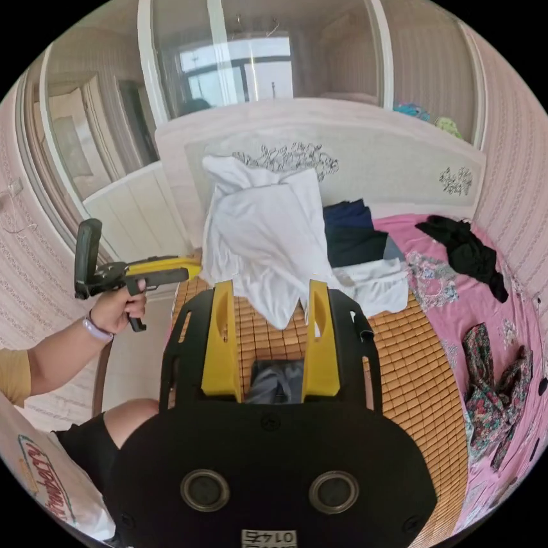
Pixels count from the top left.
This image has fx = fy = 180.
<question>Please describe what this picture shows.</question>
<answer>A black and yellow gripper is positioned over a bed on which several garments are spread or folded, while a person at the left holds a similar yellow and black device.</answer>
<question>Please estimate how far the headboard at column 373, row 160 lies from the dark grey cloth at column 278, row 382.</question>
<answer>Just about 94.7 cm.</answer>
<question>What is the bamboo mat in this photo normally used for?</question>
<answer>Providing a cool surface to lie on.</answer>
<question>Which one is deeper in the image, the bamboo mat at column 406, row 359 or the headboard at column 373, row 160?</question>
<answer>The headboard, by depth.</answer>
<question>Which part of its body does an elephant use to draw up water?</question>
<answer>An elephant uses its trunk to draw up water.</answer>
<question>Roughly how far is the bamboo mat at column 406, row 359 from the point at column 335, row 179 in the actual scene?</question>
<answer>It comes to 74.8 cm.</answer>
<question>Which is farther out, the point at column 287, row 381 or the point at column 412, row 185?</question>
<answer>I think the point at column 412, row 185.</answer>
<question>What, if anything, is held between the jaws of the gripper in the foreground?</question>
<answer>The jaws are open and do not appear to be gripping anything.</answer>
